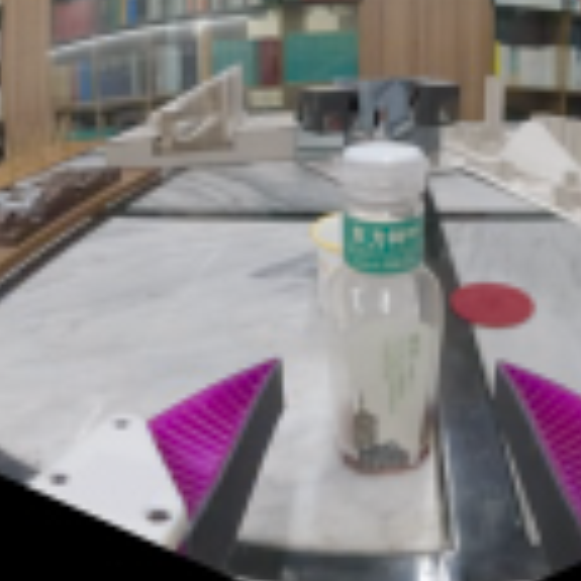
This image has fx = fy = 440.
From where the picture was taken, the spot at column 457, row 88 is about 32 inches away.
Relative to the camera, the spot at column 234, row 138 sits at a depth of 43 inches.
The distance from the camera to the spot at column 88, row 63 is 101 inches.
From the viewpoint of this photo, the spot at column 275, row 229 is 27 inches away.
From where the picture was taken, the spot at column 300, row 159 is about 43 inches away.
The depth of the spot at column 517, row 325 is 16 inches.
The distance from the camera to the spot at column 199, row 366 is 16 inches.
